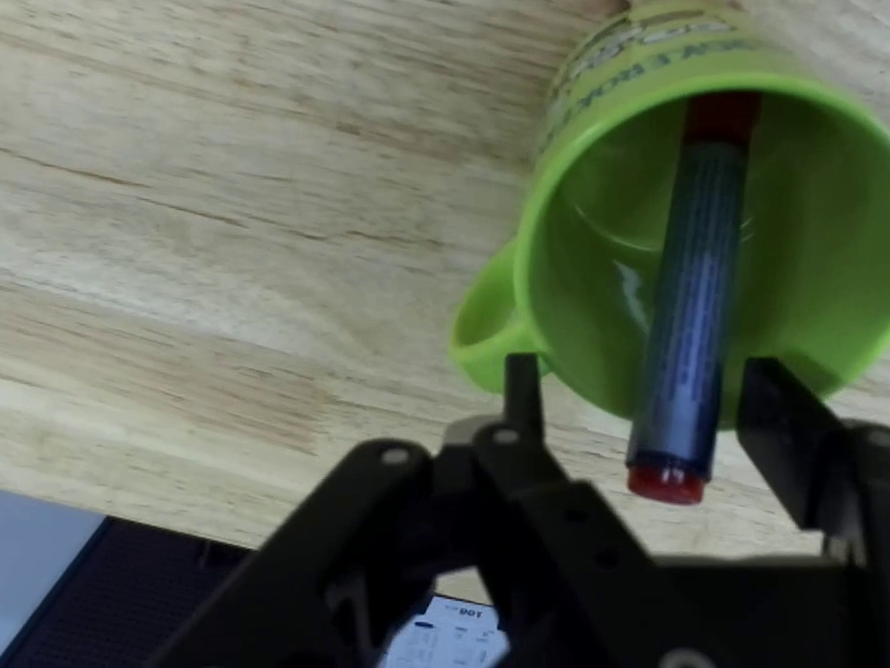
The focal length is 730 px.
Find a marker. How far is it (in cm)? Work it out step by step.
Position in the image: (679, 392)
Endpoints: (656, 290), (731, 301)
Apparent size = sqrt((731 - 656)^2 + (301 - 290)^2) = 76 px
True size: about 1.7 cm
Depth = focal length * true size / apparent size = 730 * 1.7 / 76 = 16.3 cm
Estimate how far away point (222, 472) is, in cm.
33.1
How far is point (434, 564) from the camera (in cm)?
11.8
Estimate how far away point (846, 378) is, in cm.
17.0
